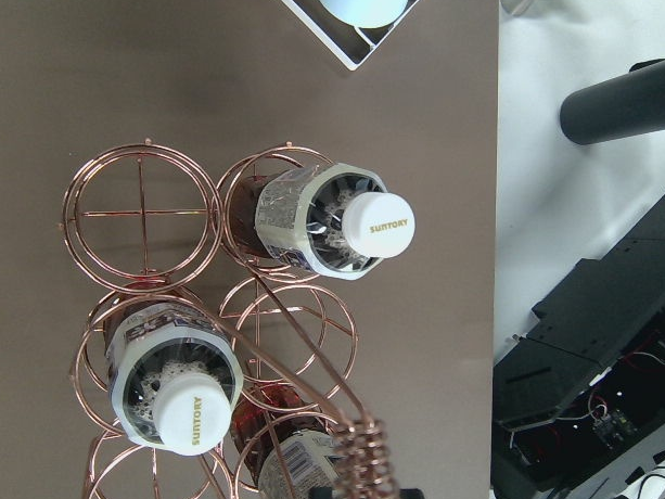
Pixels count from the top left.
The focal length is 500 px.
Operator: Along the viewing direction, how far away is the spot at pixel [393, 361]? Reply in plain English.
Robot: Depth: 49.6 cm.
Operator: How far does the camera sit from the spot at pixel [406, 100]? Reply in plain English.
Robot: It's about 48.5 cm away.
Operator: Along the viewing direction, how far away is the spot at pixel [481, 423]? Reply in plain English.
Robot: It's 52.4 cm away.
Operator: distance camera the spot at pixel [604, 341]
Reply in plain English.
Robot: Around 51.5 cm.
Operator: Please tell me the depth of the spot at pixel [310, 61] as seen from the camera. Reply in plain English.
Robot: About 45.9 cm from the camera.
Operator: What's the distance from my viewpoint to the spot at pixel [395, 103]? Reply in plain English.
Robot: Approximately 48.2 cm.
